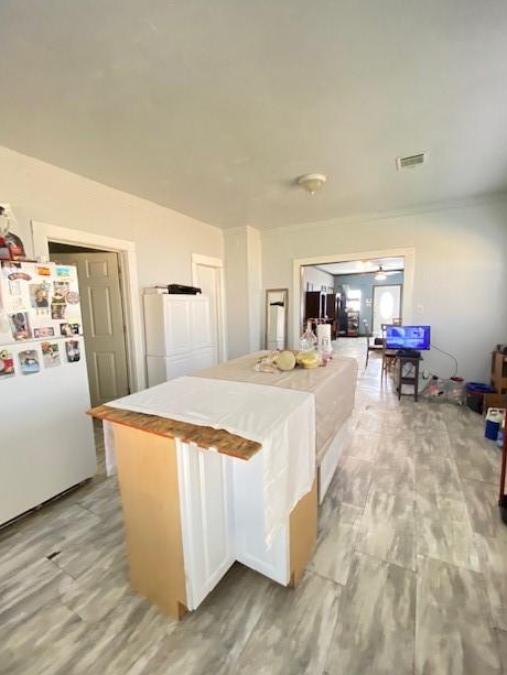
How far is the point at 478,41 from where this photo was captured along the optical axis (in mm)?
1403

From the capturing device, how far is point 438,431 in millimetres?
2995

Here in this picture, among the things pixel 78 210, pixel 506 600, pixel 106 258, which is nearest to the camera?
pixel 506 600

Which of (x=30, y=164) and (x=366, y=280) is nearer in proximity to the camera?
(x=30, y=164)

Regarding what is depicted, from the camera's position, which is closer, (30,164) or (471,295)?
(30,164)

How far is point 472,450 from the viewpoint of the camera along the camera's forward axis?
259cm

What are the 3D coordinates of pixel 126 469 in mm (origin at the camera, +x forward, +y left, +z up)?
(1273, 563, -585)

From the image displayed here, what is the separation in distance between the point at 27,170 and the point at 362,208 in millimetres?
3629

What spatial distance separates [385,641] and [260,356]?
1828 mm

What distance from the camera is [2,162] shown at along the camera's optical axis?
7.35 ft

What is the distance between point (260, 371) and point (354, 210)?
10.1 ft

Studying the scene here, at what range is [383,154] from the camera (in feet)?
8.11

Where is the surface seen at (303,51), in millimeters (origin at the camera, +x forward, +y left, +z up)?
(1453, -249, 1421)

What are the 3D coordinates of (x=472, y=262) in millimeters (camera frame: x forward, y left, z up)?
(3676, -2781, 950)

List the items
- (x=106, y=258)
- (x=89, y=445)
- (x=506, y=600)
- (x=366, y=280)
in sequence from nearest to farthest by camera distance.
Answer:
(x=506, y=600) < (x=89, y=445) < (x=106, y=258) < (x=366, y=280)

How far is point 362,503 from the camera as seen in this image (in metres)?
1.95

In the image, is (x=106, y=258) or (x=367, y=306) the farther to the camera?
(x=367, y=306)

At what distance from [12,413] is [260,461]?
1.62 m

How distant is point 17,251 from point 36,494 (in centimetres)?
159

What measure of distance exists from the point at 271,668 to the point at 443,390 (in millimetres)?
3759

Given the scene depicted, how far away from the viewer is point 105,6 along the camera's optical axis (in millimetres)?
1216

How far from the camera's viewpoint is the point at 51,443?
6.51 feet

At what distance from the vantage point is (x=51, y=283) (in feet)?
6.43
